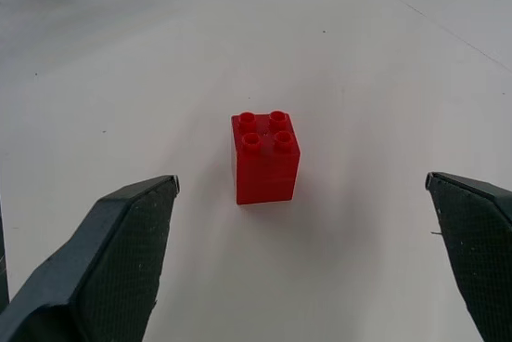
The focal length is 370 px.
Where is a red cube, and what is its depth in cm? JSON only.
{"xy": [264, 157], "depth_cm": 17.4}
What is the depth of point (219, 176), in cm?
21.5
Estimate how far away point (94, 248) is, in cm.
6.2
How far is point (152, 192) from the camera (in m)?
0.085
